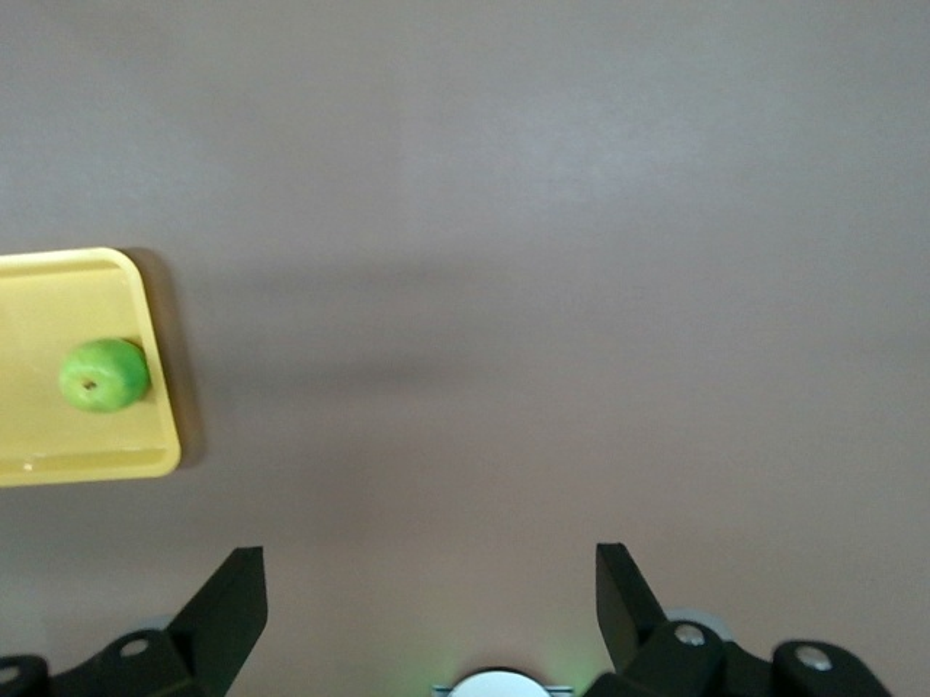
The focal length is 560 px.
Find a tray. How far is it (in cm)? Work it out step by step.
Location: (63, 298)
Edge pixels: (76, 249), (91, 480)
Size in pixels = sqrt((91 - 76)**2 + (480 - 249)**2) = 231 px
True size ~ 27.1 cm
Depth = focal length * true size / size in pixels = 560 * 27.1 / 231 = 65.7 cm
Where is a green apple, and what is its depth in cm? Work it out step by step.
Location: (105, 373)
Edge pixels: (103, 339), (103, 411)
Size in pixels = 411 - 339 = 72 px
True size ~ 7.8 cm
Depth = focal length * true size / size in pixels = 560 * 7.8 / 72 = 60.7 cm
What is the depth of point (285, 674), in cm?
76.0
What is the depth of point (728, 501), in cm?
66.0
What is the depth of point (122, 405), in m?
0.602
